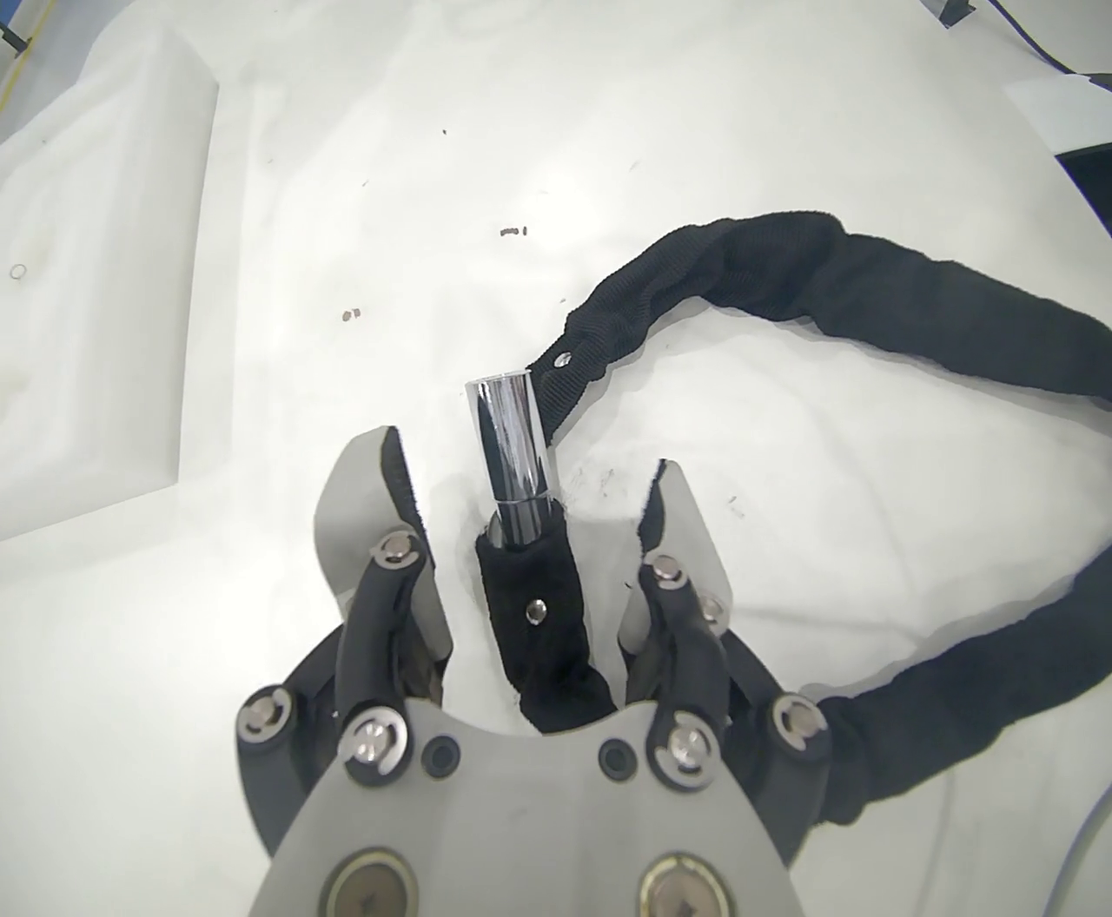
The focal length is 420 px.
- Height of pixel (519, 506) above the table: 0.03 m
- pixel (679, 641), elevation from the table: 0.06 m
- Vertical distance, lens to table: 0.14 m
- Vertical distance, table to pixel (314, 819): 0.09 m
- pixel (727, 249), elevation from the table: 0.02 m
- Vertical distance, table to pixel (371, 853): 0.09 m
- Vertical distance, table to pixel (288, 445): 0.00 m
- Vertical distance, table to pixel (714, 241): 0.02 m
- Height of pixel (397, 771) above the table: 0.08 m
